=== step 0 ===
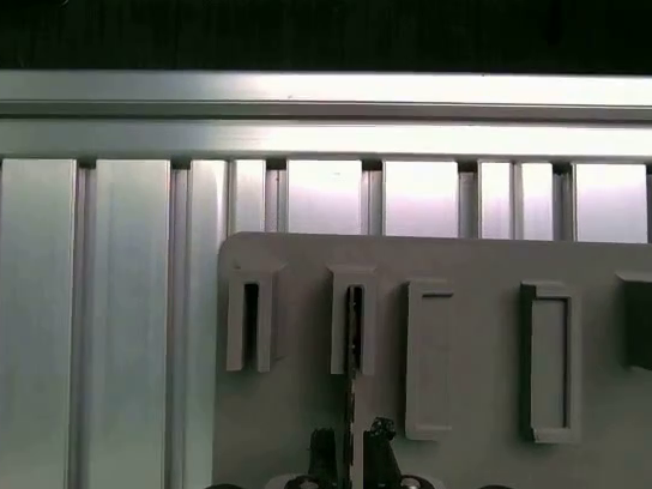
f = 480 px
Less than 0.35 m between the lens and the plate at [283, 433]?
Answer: Yes.
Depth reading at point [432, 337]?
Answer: 0.178 m.
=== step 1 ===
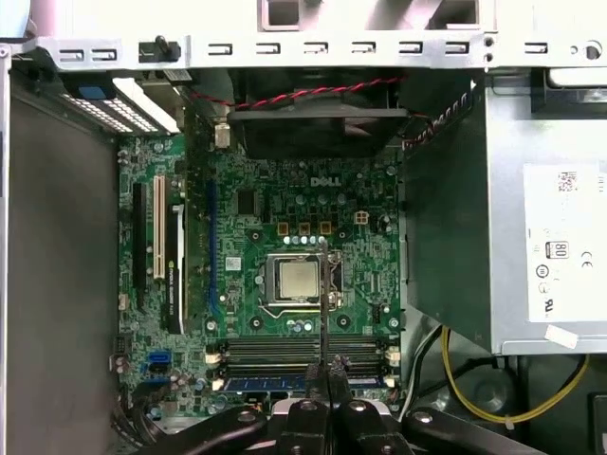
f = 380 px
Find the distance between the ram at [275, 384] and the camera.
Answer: 0.307 m.
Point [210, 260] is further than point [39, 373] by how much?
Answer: 0.081 m.
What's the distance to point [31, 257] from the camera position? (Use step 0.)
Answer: 0.190 m.
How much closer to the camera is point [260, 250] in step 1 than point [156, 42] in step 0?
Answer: 0.661 m.
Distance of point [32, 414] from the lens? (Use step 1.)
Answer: 0.227 m.
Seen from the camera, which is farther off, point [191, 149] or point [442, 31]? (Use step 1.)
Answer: Point [191, 149].
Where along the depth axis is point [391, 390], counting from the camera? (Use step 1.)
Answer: 0.324 m.
